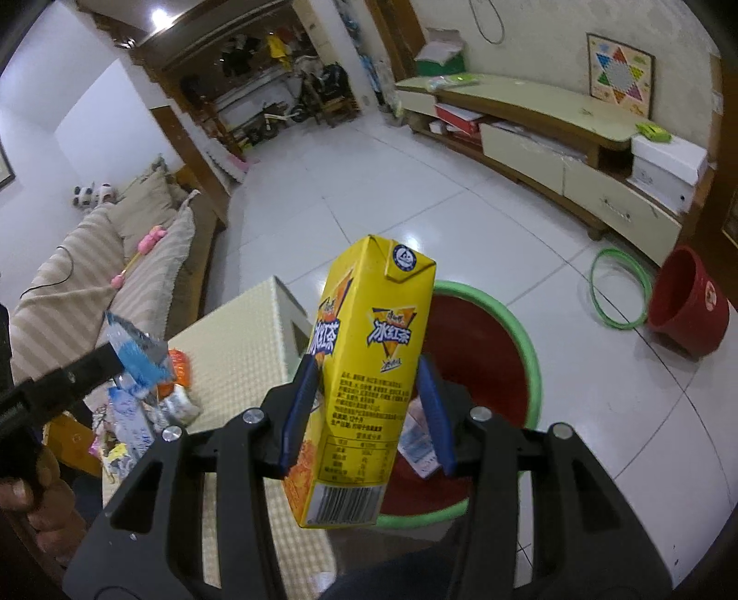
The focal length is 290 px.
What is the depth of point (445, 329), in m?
0.319
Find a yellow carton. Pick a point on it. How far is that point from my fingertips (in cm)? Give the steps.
Where the fingertips would meet: pixel (369, 370), depth ~ 12.9 cm
Yellow carton: pixel (375, 303), depth ~ 11.7 cm
Ahead = object depth - fingertip depth = 11.7 - 12.9 = -1.2 cm
Right of the fingertips ~ 0.2 cm
Down from the fingertips ~ -3.2 cm
Straight-line distance = sqrt(ahead**2 + right**2 + down**2) = sqrt((-1.2)**2 + 0.2**2 + (-3.2)**2) = 3.4 cm
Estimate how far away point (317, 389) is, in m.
0.115
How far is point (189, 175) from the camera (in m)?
1.618
